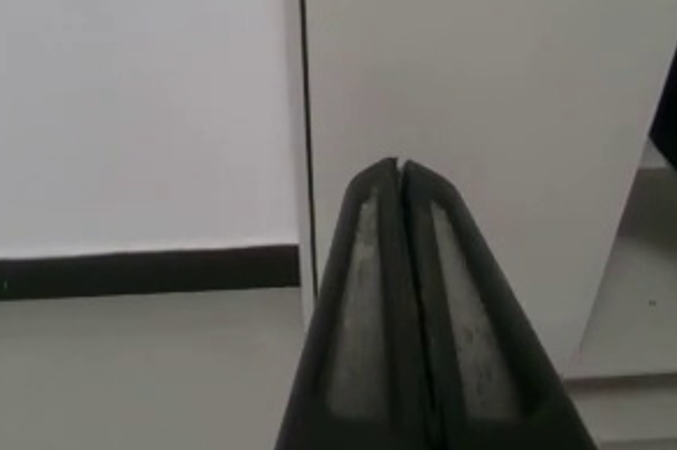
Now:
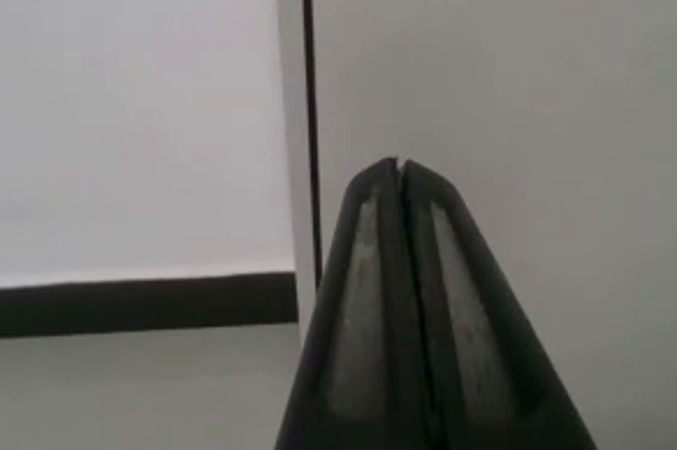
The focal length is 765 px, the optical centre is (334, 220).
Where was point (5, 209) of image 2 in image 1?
[76, 194]
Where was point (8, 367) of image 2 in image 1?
[71, 319]
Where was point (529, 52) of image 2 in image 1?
[438, 92]
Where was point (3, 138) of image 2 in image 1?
[79, 139]
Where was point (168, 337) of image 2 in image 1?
[197, 297]
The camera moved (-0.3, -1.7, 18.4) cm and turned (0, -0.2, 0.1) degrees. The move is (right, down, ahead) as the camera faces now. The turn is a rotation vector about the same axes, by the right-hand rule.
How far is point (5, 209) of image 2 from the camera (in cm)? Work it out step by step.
Same point in image 1: (76, 194)
Lens distortion: small
Without the rotation = (76, 194) rotated by (0, 0.2, -0.1) degrees = (79, 194)
Parallax in x = 79 - 5 = 74 px
Pixels from centre = 79 - 334 = -255 px
Depth = (focal length * move right - pixels from centre * move ahead) / parallax = (765 * (-0.3) - (-255) * 18.4) / 74 = (-229.5 - (-4692)) / 74 = 4462.5 / 74 = 60.3 cm
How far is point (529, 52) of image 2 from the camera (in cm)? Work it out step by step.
Same point in image 1: (438, 92)
Lens distortion: small
Without the rotation = (438, 92) rotated by (0, 0.2, -0.1) degrees = (440, 92)
Parallax in x = 440 - 529 = -89 px
Pixels from centre = 440 - 334 = 106 px
Depth = (focal length * move right - pixels from centre * move ahead) / parallax = (765 * (-0.3) - 106 * 18.4) / (-89) = (-229.5 - 1950.4) / (-89) = -2179.9 / (-89) = 24.5 cm
